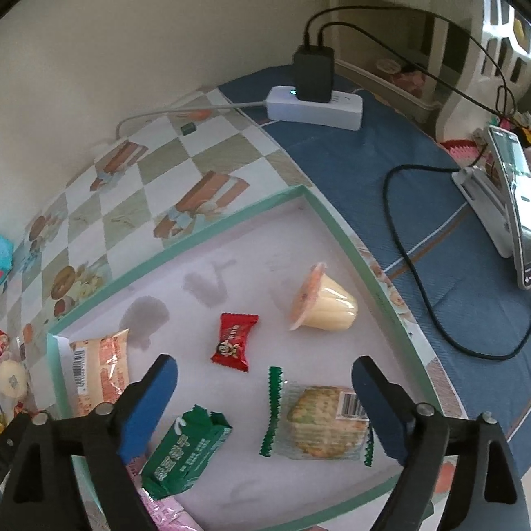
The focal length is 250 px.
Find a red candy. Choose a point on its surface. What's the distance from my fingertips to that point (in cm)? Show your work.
Where the fingertips would meet: at (264, 357), depth ~ 12.9 cm
Red candy: at (236, 325), depth ~ 18.1 cm
Ahead = object depth - fingertip depth = 18.1 - 12.9 = 5.2 cm
Right of the fingertips ~ -2.0 cm
Down from the fingertips ~ -0.9 cm
Straight-line distance = sqrt(ahead**2 + right**2 + down**2) = sqrt(5.2**2 + (-2.0)**2 + (-0.9)**2) = 5.6 cm
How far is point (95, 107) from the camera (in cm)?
24.5
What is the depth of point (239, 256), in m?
0.21
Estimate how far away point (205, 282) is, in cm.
20.7
